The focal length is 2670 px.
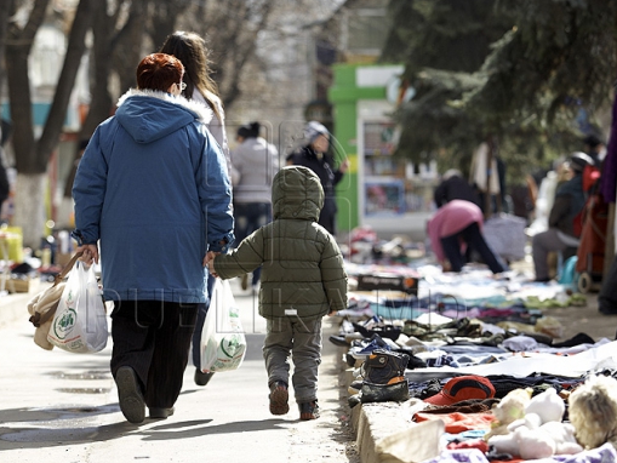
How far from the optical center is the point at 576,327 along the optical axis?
23.2 meters

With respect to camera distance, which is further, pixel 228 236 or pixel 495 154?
pixel 495 154

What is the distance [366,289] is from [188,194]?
13981 mm

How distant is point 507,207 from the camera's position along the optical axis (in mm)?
54116

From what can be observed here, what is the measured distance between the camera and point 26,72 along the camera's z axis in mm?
43037

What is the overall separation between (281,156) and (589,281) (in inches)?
216

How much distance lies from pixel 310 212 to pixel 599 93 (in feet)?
49.6

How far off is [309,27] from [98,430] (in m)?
50.7

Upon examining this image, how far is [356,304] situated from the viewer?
2402cm

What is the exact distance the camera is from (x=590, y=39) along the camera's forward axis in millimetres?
27723

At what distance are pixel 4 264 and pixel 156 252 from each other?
16162 mm

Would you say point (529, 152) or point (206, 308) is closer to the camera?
point (206, 308)

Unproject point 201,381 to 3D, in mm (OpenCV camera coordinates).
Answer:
(-708, 994, 17728)

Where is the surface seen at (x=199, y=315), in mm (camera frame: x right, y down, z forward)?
(-664, 512, 16244)

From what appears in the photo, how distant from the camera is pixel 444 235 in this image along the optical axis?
37433mm

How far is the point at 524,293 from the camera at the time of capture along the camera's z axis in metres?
30.4

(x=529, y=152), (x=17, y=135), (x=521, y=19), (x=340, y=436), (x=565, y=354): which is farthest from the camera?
(x=529, y=152)

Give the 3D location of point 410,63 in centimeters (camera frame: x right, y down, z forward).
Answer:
(202, -333, 5309)

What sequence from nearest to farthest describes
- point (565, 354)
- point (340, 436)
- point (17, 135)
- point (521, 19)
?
1. point (340, 436)
2. point (565, 354)
3. point (521, 19)
4. point (17, 135)

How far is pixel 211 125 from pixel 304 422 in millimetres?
3552

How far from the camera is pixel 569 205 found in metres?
33.9

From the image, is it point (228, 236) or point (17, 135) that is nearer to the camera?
point (228, 236)

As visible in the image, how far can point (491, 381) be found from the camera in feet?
45.9
